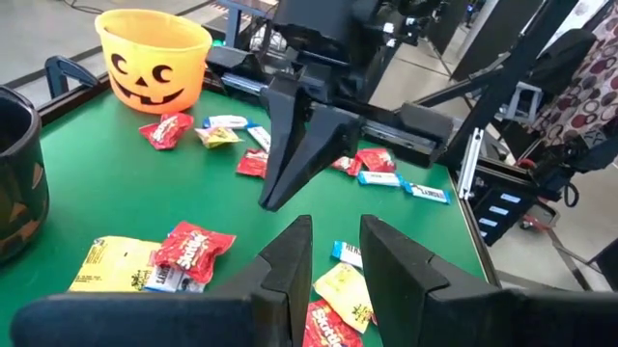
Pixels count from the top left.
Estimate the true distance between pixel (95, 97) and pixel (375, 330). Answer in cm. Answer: Around 59.4 cm
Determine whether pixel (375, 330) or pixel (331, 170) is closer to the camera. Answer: Pixel (375, 330)
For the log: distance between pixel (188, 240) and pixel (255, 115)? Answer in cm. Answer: Around 36.1 cm
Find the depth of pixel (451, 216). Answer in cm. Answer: Around 58.3 cm
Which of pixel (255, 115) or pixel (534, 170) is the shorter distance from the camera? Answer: Pixel (255, 115)
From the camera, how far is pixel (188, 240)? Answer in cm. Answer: Around 36.6 cm
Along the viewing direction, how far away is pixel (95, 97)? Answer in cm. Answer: Around 55.4 cm
